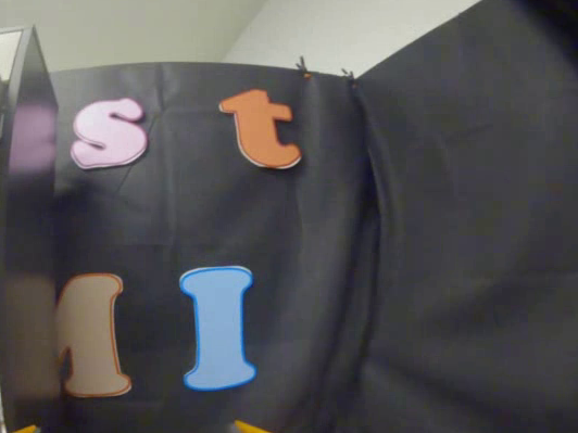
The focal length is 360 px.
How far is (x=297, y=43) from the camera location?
1.474 meters

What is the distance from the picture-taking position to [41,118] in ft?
1.628

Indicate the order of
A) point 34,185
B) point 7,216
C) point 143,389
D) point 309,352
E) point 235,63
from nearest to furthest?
point 7,216
point 34,185
point 143,389
point 309,352
point 235,63

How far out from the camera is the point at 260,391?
730 mm

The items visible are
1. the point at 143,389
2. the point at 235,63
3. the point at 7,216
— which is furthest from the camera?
the point at 235,63

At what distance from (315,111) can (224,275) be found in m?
0.591

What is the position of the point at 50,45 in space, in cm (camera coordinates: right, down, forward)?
(-122.5, -131.2, 155.6)

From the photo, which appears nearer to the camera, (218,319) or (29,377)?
(29,377)

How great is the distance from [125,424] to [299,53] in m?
1.679

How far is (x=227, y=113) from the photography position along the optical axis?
0.904 metres

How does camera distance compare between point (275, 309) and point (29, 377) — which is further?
point (275, 309)

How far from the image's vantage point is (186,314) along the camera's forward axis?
0.711 metres

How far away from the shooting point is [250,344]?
2.453ft

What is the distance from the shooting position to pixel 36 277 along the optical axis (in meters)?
0.421

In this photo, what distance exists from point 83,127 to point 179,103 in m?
0.266

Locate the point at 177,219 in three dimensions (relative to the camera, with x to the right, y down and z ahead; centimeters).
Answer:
(-25.1, 0.7, 76.4)

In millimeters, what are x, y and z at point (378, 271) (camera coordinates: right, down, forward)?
(245, 147, 901)

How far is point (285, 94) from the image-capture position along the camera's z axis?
99.0 centimetres

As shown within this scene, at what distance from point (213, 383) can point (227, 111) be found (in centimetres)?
77.6

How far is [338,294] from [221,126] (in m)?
0.552

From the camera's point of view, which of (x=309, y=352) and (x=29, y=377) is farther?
(x=309, y=352)

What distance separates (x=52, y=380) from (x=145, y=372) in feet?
0.740

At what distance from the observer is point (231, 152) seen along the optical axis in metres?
0.867
